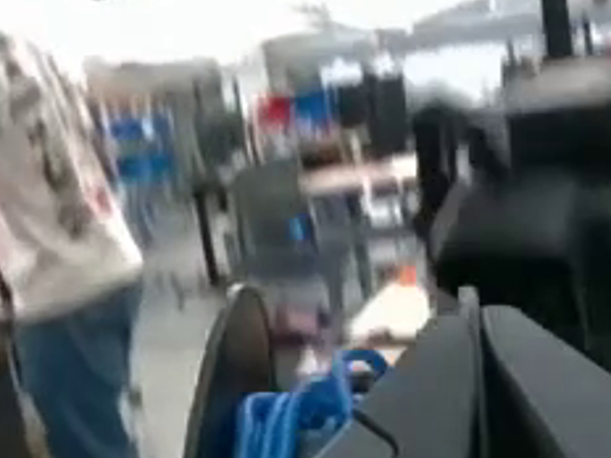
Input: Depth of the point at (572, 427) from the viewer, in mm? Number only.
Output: 71
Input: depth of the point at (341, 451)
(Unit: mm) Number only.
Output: 69
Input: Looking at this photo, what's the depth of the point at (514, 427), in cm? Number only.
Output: 8.0
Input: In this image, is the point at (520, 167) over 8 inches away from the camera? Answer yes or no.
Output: yes
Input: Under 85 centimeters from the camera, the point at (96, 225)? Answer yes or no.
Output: no
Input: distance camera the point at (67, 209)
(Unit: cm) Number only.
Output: 206.4
